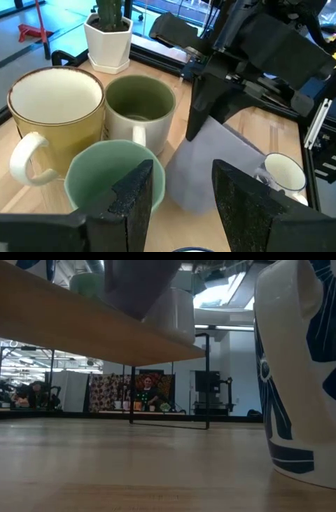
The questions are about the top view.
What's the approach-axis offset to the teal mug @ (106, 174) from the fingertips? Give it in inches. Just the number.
5.1

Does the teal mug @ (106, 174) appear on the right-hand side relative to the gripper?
no

